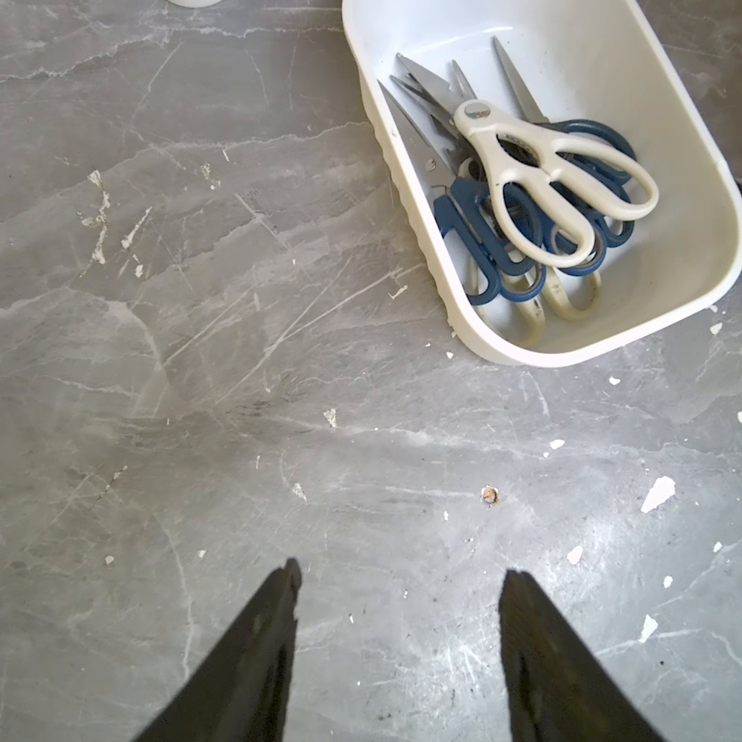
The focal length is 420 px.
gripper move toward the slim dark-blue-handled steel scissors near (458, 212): Right by 40 millimetres; up by 50 millimetres; forward by 195 millimetres
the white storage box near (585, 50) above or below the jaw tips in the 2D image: Above
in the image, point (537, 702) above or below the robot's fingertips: Below
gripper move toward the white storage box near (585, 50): Right by 130 millimetres; up by 136 millimetres; forward by 274 millimetres
